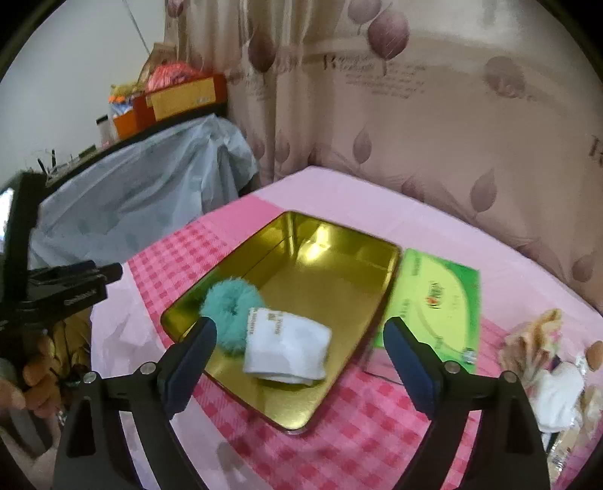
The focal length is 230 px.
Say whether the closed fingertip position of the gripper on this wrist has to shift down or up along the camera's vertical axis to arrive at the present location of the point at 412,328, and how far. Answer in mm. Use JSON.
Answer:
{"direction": "down", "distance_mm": 22}

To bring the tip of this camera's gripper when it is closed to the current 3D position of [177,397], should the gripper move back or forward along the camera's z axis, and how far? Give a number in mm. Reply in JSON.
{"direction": "back", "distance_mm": 68}

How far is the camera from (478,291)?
182 mm

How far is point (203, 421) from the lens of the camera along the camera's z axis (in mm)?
161

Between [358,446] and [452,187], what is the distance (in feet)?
1.456

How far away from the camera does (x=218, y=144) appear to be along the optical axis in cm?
73.6

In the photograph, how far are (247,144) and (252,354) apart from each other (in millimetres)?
792

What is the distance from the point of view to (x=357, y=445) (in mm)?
143

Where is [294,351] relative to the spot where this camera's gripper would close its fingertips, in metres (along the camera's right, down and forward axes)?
(-0.007, 0.046, 0.057)

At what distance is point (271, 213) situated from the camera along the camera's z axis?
16.61 inches

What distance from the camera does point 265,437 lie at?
15.4 centimetres

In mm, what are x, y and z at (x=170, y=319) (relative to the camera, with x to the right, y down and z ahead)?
(-134, 67, 205)

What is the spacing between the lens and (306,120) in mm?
515

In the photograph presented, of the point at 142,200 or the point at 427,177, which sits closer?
the point at 427,177

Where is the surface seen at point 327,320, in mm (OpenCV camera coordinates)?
(29, 73, 248)

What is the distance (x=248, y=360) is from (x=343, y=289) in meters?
0.149

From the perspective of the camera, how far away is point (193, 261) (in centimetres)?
33.1

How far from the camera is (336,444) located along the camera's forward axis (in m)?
0.146

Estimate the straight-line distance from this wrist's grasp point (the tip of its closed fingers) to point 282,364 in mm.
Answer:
72

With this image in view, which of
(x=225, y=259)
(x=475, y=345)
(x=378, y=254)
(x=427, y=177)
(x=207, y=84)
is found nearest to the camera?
(x=475, y=345)

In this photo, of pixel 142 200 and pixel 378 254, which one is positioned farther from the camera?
pixel 142 200

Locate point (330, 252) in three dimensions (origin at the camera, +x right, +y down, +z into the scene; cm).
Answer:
(4.3, -0.3, 32.8)

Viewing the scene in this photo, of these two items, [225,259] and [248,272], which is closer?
[225,259]

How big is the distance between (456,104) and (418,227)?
0.805ft

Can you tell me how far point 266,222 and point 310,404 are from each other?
30.2 cm

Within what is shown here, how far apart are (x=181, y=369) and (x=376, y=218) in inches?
15.13

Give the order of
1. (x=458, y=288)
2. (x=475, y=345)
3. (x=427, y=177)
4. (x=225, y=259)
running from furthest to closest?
(x=427, y=177) > (x=225, y=259) > (x=458, y=288) > (x=475, y=345)
